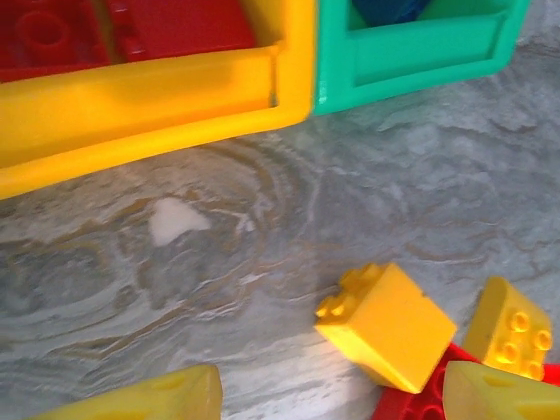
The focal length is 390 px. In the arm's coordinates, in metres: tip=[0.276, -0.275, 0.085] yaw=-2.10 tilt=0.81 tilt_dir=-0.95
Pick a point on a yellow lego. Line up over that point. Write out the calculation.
Yellow lego: pixel (387, 327)
Going straight down, the gripper lands at: (262, 371)
Gap right in the image: about 0.038 m
Gap up in the image: about 0.016 m
Image right, in the arm's axes = (cos(yaw), sin(yaw)) = (cos(-2.10), sin(-2.10)) = (-0.505, -0.863)
Image up, in the arm's axes = (-sin(yaw), cos(yaw)) = (0.863, -0.505)
Move = gap right * image right + gap up * image up = 0.038 * (-0.505, -0.863) + 0.016 * (0.863, -0.505) = (-0.005, -0.041) m
New position = tip + move = (0.276, -0.275) + (-0.005, -0.041) = (0.271, -0.316) m
Length of the move = sqrt((-0.005)^2 + (-0.041)^2) = 0.041 m
Lined up before moving (within 0.02 m)? 0.041 >= 0.02, so no
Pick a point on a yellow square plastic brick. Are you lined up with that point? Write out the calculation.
Yellow square plastic brick: pixel (507, 337)
Going straight down, the gripper lands at: (262, 371)
Gap right in the image: about 0.109 m
Gap up in the image: about 0.014 m
Image right, in the arm's axes = (cos(yaw), sin(yaw)) = (cos(-2.10), sin(-2.10)) = (-0.505, -0.863)
Image up, in the arm's axes = (-sin(yaw), cos(yaw)) = (0.863, -0.505)
Move = gap right * image right + gap up * image up = 0.109 * (-0.505, -0.863) + 0.014 * (0.863, -0.505) = (-0.043, -0.101) m
New position = tip + move = (0.276, -0.275) + (-0.043, -0.101) = (0.233, -0.376) m
Length of the move = sqrt((-0.043)^2 + (-0.101)^2) = 0.110 m
Lined up (within 0.02 m)? 0.110 >= 0.02, so no
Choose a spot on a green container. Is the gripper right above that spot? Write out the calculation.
Green container: pixel (463, 37)
Going straight down, the gripper lands at: (262, 371)
Gap right in the image: about 0.075 m
Gap up in the image: about 0.146 m
Image right, in the arm's axes = (cos(yaw), sin(yaw)) = (cos(-2.10), sin(-2.10)) = (-0.505, -0.863)
Image up, in the arm's axes = (-sin(yaw), cos(yaw)) = (0.863, -0.505)
Move = gap right * image right + gap up * image up = 0.075 * (-0.505, -0.863) + 0.146 * (0.863, -0.505) = (0.088, -0.138) m
New position = tip + move = (0.276, -0.275) + (0.088, -0.138) = (0.364, -0.413) m
Length of the move = sqrt(0.088^2 + (-0.138)^2) = 0.164 m
Lined up (within 0.02 m)? 0.164 >= 0.02, so no
